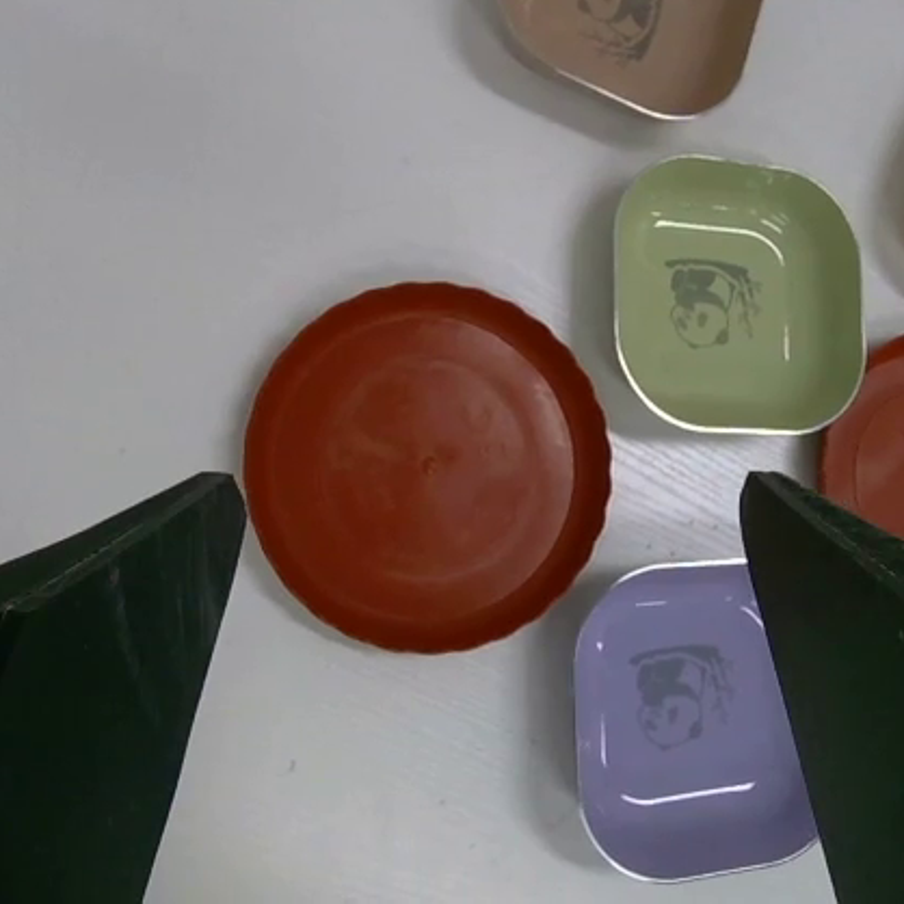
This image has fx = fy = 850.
Input: Which side of the light green plate at x=738, y=260 would you tap to send it away from the middle of the picture, left or right?
A. right B. left
Output: B. left
Input: If the camera pans left, will the lavender plate at x=690, y=775 drift toward the middle of the frame?
A. yes B. no
Output: B. no
